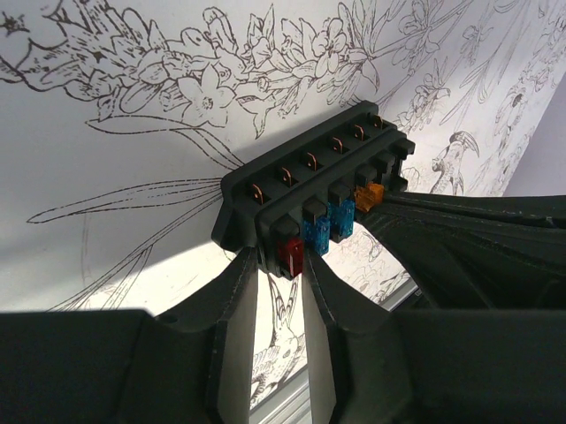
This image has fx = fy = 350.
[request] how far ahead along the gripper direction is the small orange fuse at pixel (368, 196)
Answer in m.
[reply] About 0.024 meters.
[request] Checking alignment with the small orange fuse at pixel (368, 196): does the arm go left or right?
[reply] Looks like right.
